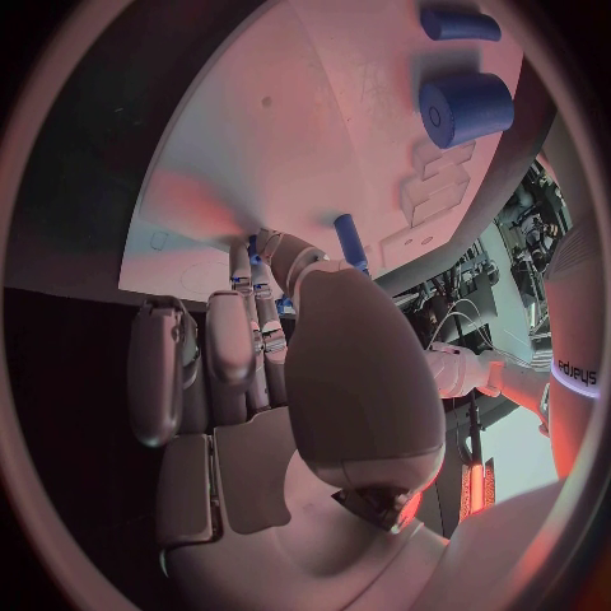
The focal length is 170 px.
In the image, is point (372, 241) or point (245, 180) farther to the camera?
point (372, 241)

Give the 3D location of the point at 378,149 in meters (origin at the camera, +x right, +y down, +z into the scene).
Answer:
(0.053, -0.084, 0.091)

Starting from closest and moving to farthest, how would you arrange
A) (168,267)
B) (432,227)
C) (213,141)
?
(213,141) < (168,267) < (432,227)

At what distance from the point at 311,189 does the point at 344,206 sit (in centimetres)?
3.9

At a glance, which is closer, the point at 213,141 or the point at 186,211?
the point at 213,141

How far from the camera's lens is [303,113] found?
6.6cm

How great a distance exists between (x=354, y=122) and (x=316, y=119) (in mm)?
23

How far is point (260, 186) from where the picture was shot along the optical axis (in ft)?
0.324

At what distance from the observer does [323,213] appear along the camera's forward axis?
138 mm

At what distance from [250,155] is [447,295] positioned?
992 mm

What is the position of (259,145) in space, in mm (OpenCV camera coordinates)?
(-22, -69, 76)

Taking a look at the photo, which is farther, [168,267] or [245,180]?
[168,267]

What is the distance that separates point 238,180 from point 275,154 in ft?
0.083

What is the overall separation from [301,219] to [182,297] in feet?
0.499

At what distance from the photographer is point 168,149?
57 millimetres

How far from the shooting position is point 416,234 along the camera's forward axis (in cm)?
19.8

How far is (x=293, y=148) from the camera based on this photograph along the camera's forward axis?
8.2 centimetres

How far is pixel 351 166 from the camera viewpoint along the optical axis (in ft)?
0.332

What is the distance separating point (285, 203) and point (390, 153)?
3.23 inches

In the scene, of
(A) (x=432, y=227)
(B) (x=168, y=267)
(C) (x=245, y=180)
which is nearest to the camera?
(C) (x=245, y=180)

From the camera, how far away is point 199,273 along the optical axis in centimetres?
15.2

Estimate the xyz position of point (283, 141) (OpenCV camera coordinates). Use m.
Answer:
(-0.009, -0.071, 0.078)

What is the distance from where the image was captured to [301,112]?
66 millimetres
